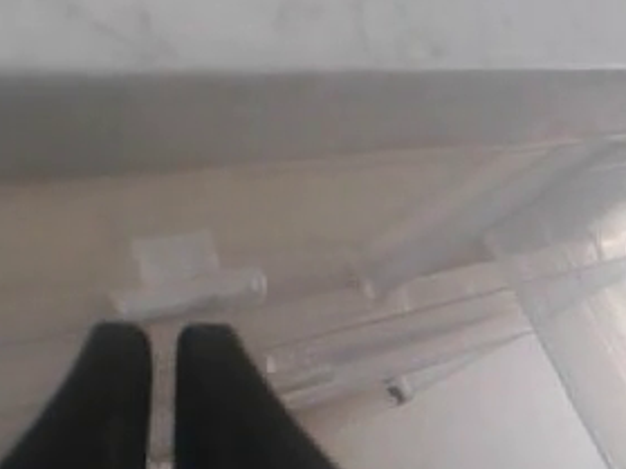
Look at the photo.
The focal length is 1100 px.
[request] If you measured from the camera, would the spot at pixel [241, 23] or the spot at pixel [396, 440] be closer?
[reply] The spot at pixel [241, 23]
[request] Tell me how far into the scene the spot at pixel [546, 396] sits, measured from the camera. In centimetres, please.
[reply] 52.3 centimeters
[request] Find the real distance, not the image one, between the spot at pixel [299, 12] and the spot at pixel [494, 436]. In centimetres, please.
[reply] 41.2 centimeters
